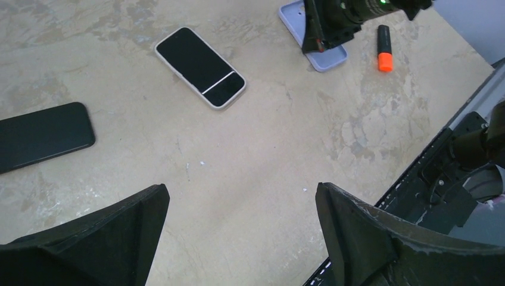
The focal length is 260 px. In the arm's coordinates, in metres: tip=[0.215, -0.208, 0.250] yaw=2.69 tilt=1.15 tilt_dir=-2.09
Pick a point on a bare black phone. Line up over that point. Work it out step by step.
Bare black phone: pixel (41, 136)
Spot straight below the gripper: (222, 213)
Offset right in the image ≈ -0.253 m
Offset up in the image ≈ 0.097 m
Image right, in the arm's axes = (cos(yaw), sin(yaw)) = (cos(2.69), sin(2.69)) = (-0.900, 0.436)
Image up, in the arm's axes = (-sin(yaw), cos(yaw)) = (-0.436, -0.900)
Move = offset right · image right + offset up · image up = -0.253 · (-0.900, 0.436) + 0.097 · (-0.436, -0.900) = (0.185, -0.198) m
New position = tip + move = (0.215, -0.208) + (0.185, -0.198) = (0.400, -0.406) m
Distance to move = √(0.185² + (-0.198)²) = 0.271 m
Lined up already (within 0.02 m)? 0.271 ≥ 0.02, so no
